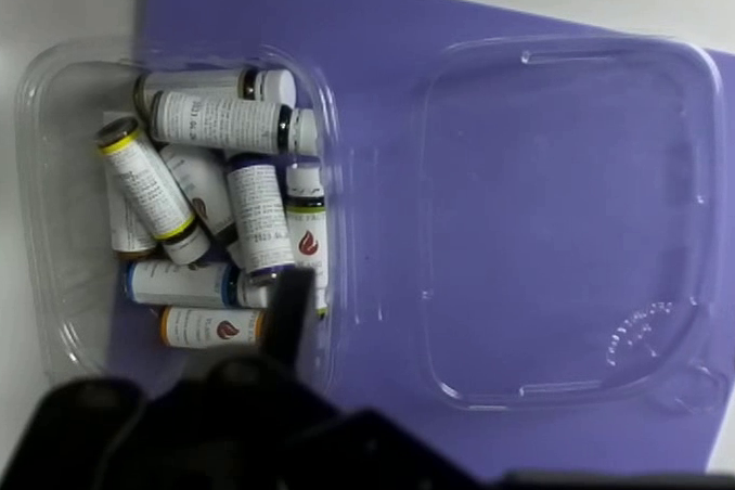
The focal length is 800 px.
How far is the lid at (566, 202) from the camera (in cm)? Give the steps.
Real span ≈ 18.2 cm
Opposite edges: (563, 38), (570, 401)
Span in pixels = sqrt((570 - 563)^2 + (401 - 38)^2) = 363 px
Distance = focal length * real span / span in pixels = 800 * 18.2 / 363 = 40.1 cm
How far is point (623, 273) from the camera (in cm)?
38.8
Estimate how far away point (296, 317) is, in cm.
13.5
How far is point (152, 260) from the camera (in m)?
0.42
